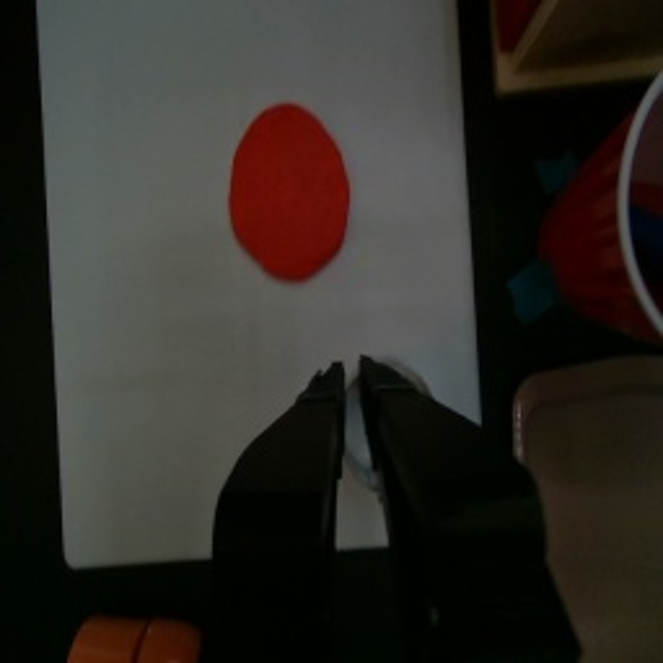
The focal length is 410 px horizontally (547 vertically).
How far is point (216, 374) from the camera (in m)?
0.255
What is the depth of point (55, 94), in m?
0.268
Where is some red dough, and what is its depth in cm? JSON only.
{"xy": [288, 187], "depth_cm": 25.4}
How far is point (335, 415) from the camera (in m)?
0.102
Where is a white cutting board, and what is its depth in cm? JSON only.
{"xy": [174, 350], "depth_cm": 25.7}
